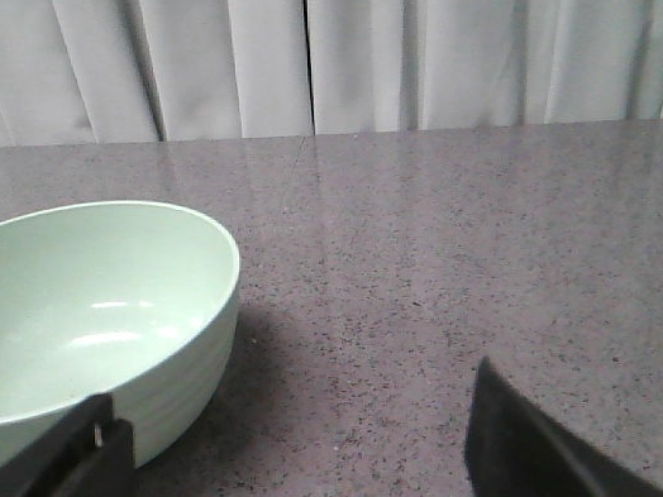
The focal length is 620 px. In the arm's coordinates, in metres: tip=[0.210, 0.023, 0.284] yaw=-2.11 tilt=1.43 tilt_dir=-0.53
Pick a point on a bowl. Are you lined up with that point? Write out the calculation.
Bowl: at (48, 314)
Going straight down, the gripper lands: below the picture
Error right in the picture: about -0.174 m
Error up in the picture: about 0.256 m
Picture right, in the arm's axes = (cos(yaw), sin(yaw)) = (cos(-2.11), sin(-2.11)) = (-0.513, -0.858)
Picture up, in the arm's axes = (-sin(yaw), cos(yaw)) = (0.858, -0.513)
Move = error right * picture right + error up * picture up = -0.174 * (-0.513, -0.858) + 0.256 * (0.858, -0.513) = (0.309, 0.018) m
Target = tip + move = (0.210, 0.023) + (0.309, 0.018) = (0.519, 0.041) m
Distance to move = sqrt(0.309^2 + 0.018^2) = 0.310 m
Lined up (within 0.02 m)? 0.310 >= 0.02, so no
